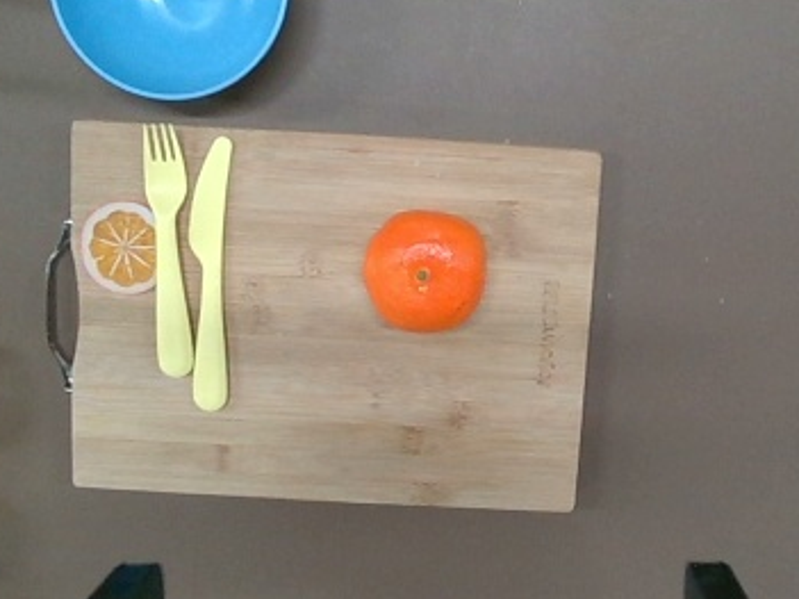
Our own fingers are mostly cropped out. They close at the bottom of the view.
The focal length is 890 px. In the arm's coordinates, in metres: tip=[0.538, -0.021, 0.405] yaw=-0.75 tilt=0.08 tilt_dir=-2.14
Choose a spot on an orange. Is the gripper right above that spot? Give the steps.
Orange: pixel (426, 256)
Going straight down, the gripper lands at: (456, 258)
Error right in the picture ~ -0.018 m
Error up in the picture ~ 0.001 m
Picture right, in the arm's axes = (cos(yaw), sin(yaw)) = (cos(-0.75), sin(-0.75)) = (0.732, -0.682)
Picture up, in the arm's axes = (-sin(yaw), cos(yaw)) = (0.682, 0.732)
Move = error right * picture right + error up * picture up = -0.018 * (0.732, -0.682) + 0.001 * (0.682, 0.732) = (-0.012, 0.013) m
New position = tip + move = (0.538, -0.021) + (-0.012, 0.013) = (0.526, -0.008) m
Distance to move = sqrt((-0.012)**2 + 0.013**2) = 0.018 m
Lined up (within 0.02 m)? 0.018 < 0.02, so yes
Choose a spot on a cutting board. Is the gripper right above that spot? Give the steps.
Cutting board: pixel (351, 408)
Going straight down, the gripper lands at: (456, 258)
Error right in the picture ~ -0.072 m
Error up in the picture ~ -0.105 m
Picture right, in the arm's axes = (cos(yaw), sin(yaw)) = (cos(-0.75), sin(-0.75)) = (0.732, -0.682)
Picture up, in the arm's axes = (-sin(yaw), cos(yaw)) = (0.682, 0.732)
Move = error right * picture right + error up * picture up = -0.072 * (0.732, -0.682) + (-0.105) * (0.682, 0.732) = (-0.124, -0.028) m
New position = tip + move = (0.538, -0.021) + (-0.124, -0.028) = (0.414, -0.049) m
Distance to move = sqrt((-0.124)**2 + (-0.028)**2) = 0.127 m
Lined up (within 0.02 m)? 0.127 >= 0.02, so no
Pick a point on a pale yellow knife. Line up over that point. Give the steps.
Pale yellow knife: pixel (210, 199)
Going straight down, the gripper lands at: (456, 258)
Error right in the picture ~ -0.153 m
Error up in the picture ~ 0.032 m
Picture right, in the arm's axes = (cos(yaw), sin(yaw)) = (cos(-0.75), sin(-0.75)) = (0.732, -0.682)
Picture up, in the arm's axes = (-sin(yaw), cos(yaw)) = (0.682, 0.732)
Move = error right * picture right + error up * picture up = -0.153 * (0.732, -0.682) + 0.032 * (0.682, 0.732) = (-0.090, 0.128) m
New position = tip + move = (0.538, -0.021) + (-0.090, 0.128) = (0.448, 0.107) m
Distance to move = sqrt((-0.090)**2 + 0.128**2) = 0.156 m
Lined up already (within 0.02 m)? 0.156 >= 0.02, so no
